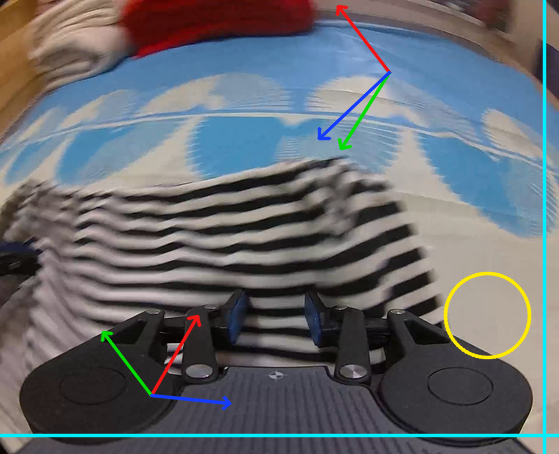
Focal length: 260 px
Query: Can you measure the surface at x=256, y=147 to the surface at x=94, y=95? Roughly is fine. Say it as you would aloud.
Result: Sixty-five centimetres.
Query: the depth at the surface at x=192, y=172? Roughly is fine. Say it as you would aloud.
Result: Twenty-nine centimetres.
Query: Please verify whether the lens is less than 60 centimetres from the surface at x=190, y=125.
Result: Yep.
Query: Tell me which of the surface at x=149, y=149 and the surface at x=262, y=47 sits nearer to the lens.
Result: The surface at x=149, y=149.
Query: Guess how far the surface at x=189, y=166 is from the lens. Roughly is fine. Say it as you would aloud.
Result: Thirty centimetres.
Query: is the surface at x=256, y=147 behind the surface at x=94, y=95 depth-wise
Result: Nope.
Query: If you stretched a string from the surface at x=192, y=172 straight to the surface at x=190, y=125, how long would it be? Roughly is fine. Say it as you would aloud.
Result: Eleven centimetres.
